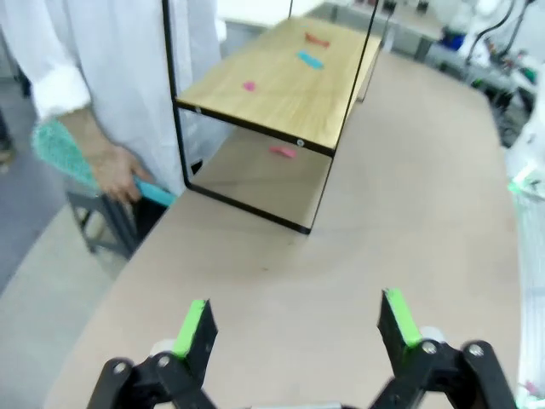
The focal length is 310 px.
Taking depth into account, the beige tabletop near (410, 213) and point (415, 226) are 26 mm apart.
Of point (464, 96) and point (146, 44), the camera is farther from point (464, 96).
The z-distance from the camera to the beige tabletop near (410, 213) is 483 mm.
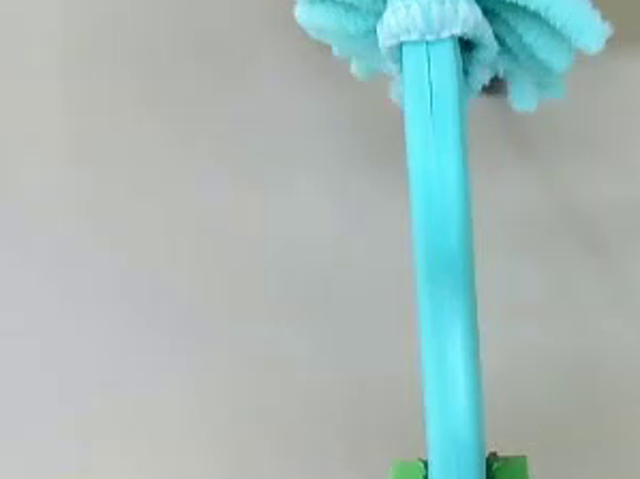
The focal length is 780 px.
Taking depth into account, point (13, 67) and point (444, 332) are 445 mm apart.
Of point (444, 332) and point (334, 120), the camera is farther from point (334, 120).
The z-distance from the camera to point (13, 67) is 486 mm.
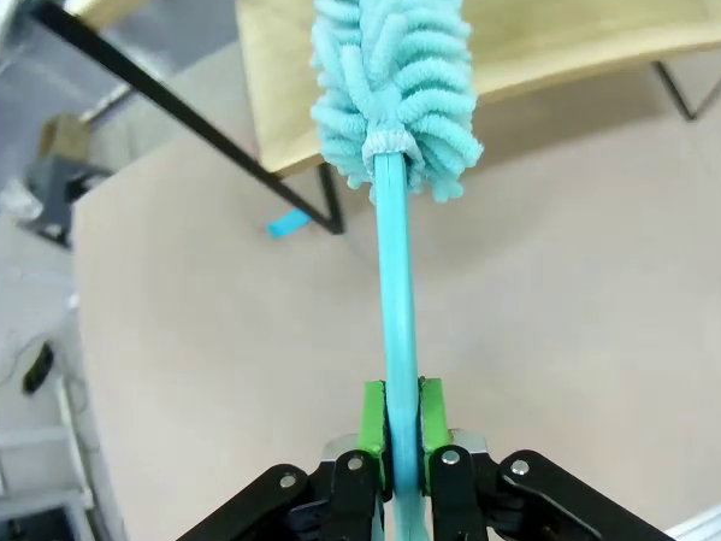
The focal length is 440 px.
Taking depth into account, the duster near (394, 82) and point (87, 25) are 117 mm apart.
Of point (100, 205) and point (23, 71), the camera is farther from point (23, 71).
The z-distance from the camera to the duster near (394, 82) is 132 mm.
